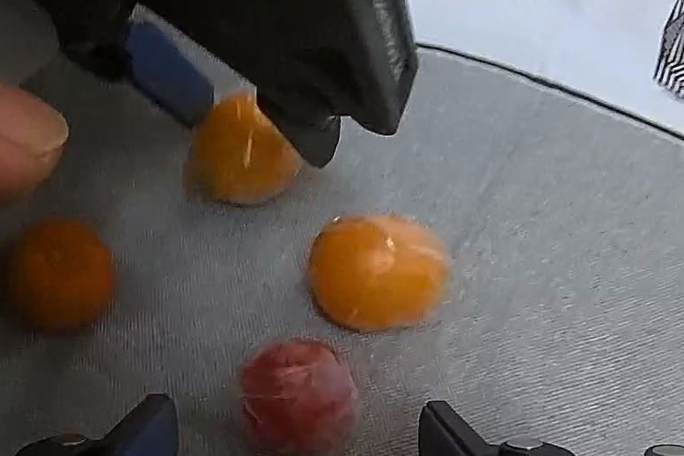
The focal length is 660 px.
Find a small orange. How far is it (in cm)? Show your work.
Pixel: (62, 265)
Opposite edges: (60, 218), (60, 331)
Size in the image = 331 − 218 = 113 px
Actual size ≈ 3.6 cm
Distance = focal length × actual size ÷ size in the image = 660 × 3.6 ÷ 113 = 21.0 cm
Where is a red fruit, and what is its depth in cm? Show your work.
Pixel: (297, 388)
Opposite edges: (242, 400), (357, 400)
Size in the image = 357 − 242 = 115 px
Actual size ≈ 2.9 cm
Distance = focal length × actual size ÷ size in the image = 660 × 2.9 ÷ 115 = 16.6 cm
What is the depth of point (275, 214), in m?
0.236
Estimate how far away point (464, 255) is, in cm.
21.7
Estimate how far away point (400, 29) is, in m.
0.120
